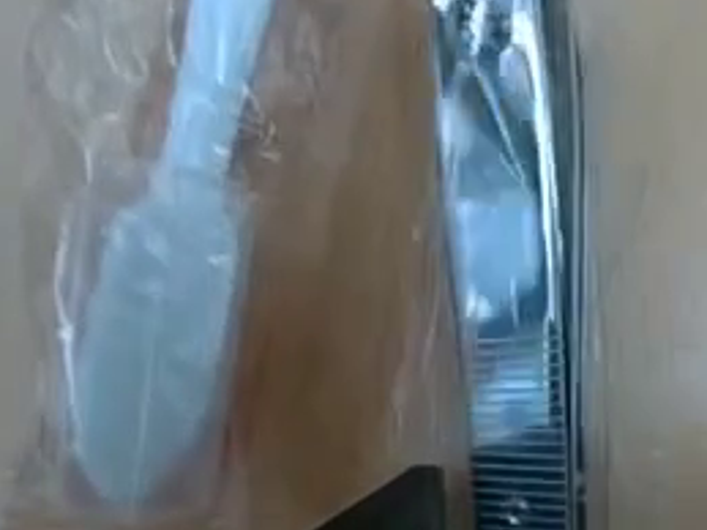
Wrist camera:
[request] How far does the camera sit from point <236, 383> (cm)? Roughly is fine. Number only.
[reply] 11
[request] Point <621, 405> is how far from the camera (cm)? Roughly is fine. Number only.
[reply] 11
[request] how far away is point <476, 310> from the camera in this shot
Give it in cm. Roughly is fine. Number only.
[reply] 10
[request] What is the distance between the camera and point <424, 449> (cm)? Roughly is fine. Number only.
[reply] 11
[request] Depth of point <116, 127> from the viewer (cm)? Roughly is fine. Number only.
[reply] 11
